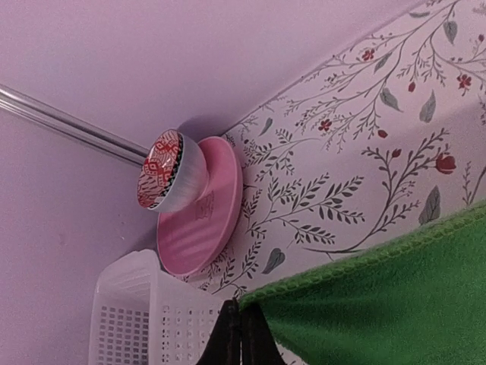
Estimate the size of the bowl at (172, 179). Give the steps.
Physical span ~ 10.6 cm
Opposite edges: (157, 211), (191, 139)
Span in the image = sqrt((191 - 157)**2 + (211 - 139)**2) = 80 px
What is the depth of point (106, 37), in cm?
26.6
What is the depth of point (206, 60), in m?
0.307
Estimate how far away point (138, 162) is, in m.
0.483
